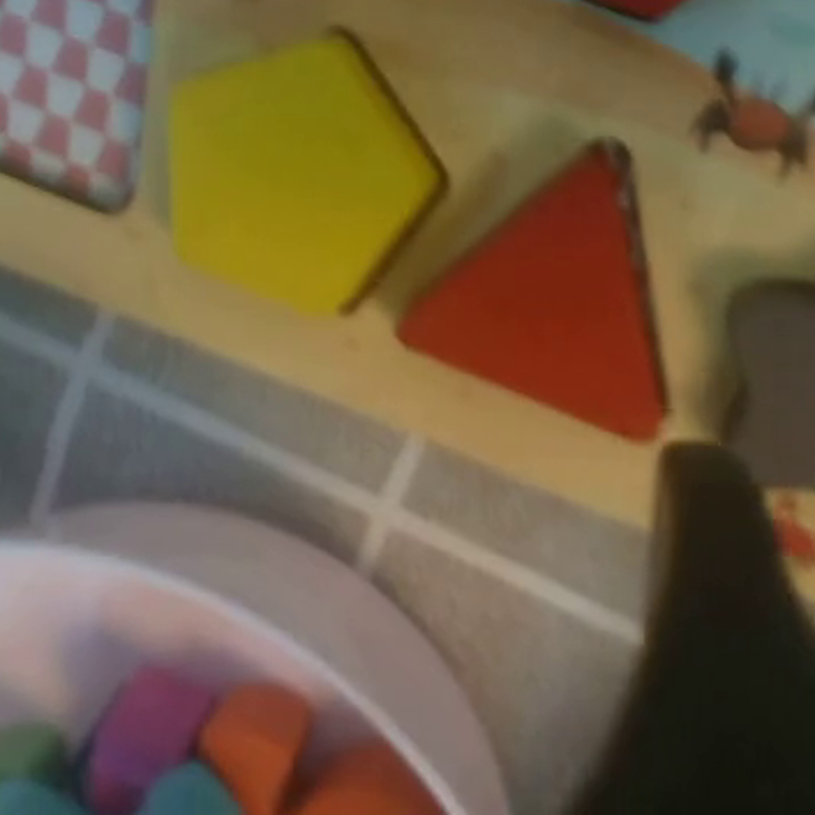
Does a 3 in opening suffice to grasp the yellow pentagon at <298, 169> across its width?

yes

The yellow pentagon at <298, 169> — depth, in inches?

7.3 in

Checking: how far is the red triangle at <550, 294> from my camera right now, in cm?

18.3 cm

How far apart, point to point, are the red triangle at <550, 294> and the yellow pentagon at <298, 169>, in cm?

3.7 cm

